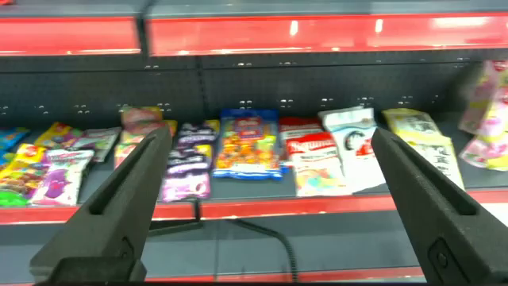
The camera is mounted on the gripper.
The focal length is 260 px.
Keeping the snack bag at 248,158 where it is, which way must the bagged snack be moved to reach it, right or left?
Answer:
Right.
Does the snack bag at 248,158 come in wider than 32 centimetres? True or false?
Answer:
False.
